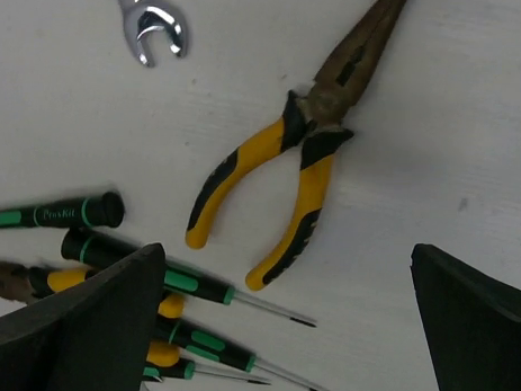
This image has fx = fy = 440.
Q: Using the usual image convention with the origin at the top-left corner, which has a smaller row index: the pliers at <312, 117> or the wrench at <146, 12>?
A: the wrench
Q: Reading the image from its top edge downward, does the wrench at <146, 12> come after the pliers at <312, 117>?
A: no
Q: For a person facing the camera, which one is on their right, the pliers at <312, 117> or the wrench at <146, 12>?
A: the wrench
